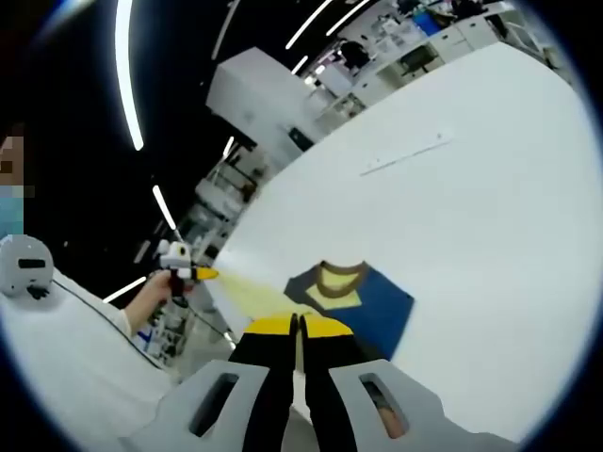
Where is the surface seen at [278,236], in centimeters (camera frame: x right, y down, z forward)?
(-7.9, 4.1, 79.1)

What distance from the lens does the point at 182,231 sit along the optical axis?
17.021 feet

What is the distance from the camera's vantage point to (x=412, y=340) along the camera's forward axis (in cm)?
18.8

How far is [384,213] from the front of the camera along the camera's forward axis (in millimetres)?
378

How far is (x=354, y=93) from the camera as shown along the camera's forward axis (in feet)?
6.231

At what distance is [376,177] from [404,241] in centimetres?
23.8

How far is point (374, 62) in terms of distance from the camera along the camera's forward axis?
1.971 m

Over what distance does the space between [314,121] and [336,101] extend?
665mm

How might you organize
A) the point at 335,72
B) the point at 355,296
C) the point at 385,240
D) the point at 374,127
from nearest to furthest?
the point at 355,296
the point at 385,240
the point at 374,127
the point at 335,72

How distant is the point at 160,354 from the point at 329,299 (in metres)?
6.396

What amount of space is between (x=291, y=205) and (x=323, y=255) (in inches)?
18.70

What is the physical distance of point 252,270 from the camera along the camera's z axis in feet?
2.626

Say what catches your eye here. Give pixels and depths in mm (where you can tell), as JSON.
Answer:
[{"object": "hem", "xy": [244, 287]}, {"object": "garment", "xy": [378, 306], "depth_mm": 258}, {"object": "strip", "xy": [405, 153], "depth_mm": 426}]

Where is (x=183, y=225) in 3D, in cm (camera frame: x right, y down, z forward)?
(-338.3, -3.0, 519.9)

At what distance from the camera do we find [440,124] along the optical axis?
359mm

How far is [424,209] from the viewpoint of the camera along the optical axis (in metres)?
0.295

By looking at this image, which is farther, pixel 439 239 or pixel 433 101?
pixel 433 101

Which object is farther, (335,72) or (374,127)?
(335,72)
